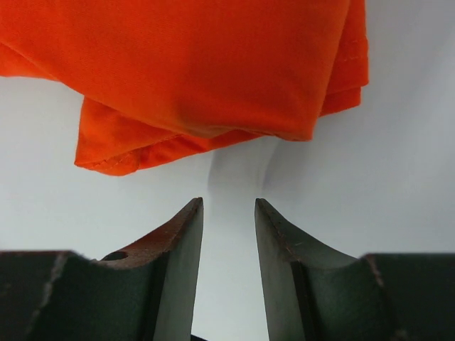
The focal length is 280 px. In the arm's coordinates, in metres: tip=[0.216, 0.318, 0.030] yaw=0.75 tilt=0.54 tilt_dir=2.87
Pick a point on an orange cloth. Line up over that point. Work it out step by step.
Orange cloth: pixel (179, 79)
Going straight down, the gripper lands at: (235, 192)
Gap right in the picture ≈ -0.009 m
Gap up in the picture ≈ 0.066 m
Picture right, in the arm's axes = (cos(yaw), sin(yaw)) = (cos(0.75), sin(0.75)) = (0.732, 0.682)
Picture up, in the arm's axes = (-sin(yaw), cos(yaw)) = (-0.682, 0.732)
Move = gap right × picture right + gap up × picture up = -0.009 × (0.732, 0.682) + 0.066 × (-0.682, 0.732) = (-0.052, 0.042) m
New position = tip + move = (0.216, 0.318) + (-0.052, 0.042) = (0.164, 0.360) m
Length of the move = √((-0.052)² + 0.042²) = 0.067 m
Lined up already (within 0.02 m)? 0.067 ≥ 0.02, so no
